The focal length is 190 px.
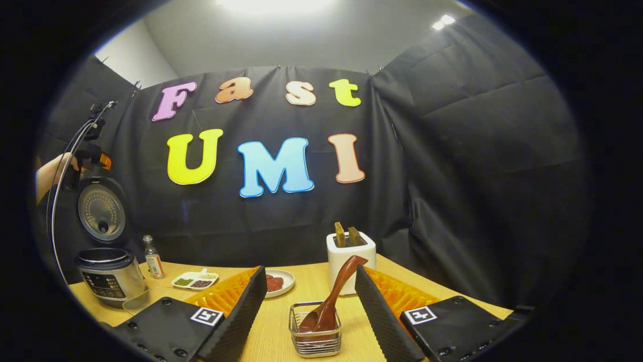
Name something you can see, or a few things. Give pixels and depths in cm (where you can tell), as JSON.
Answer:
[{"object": "rice cooker", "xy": [107, 271]}, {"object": "divided dish", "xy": [194, 280], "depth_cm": 42.1}, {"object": "round plate", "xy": [290, 282], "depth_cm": 47.0}, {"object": "bench", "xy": [269, 355]}, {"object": "small bottle", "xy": [154, 258]}, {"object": "wire chopstick holder", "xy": [316, 338]}]

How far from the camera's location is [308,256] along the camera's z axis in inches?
30.07

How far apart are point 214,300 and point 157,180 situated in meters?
0.916

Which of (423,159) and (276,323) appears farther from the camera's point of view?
(423,159)

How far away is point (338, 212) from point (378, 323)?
2.556 feet

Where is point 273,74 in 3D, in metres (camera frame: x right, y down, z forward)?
(-0.286, -0.758, 0.946)

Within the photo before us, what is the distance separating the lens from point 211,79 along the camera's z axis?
2.653ft

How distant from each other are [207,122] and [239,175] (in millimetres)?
380

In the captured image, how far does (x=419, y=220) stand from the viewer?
77.9cm

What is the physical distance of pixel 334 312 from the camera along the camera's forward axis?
8.43 inches

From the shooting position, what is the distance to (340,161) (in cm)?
89.5

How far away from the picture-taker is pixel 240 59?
1003 millimetres

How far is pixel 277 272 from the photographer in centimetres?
54.1

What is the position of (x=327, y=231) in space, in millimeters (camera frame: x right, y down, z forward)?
(29, 260, 807)

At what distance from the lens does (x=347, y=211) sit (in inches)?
33.65

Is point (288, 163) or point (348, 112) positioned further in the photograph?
point (348, 112)

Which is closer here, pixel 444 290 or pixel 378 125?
pixel 444 290

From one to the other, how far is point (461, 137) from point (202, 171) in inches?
44.89
